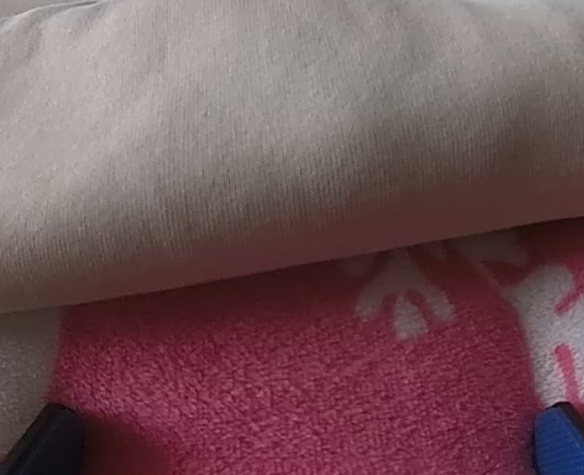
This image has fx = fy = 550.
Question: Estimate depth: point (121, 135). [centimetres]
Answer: 10.0

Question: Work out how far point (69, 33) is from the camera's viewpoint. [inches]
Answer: 4.7

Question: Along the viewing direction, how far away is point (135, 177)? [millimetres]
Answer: 97

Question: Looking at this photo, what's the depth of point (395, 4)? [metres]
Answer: 0.115

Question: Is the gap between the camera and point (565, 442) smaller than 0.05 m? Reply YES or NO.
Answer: NO.

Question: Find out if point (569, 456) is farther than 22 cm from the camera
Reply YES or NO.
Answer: NO.

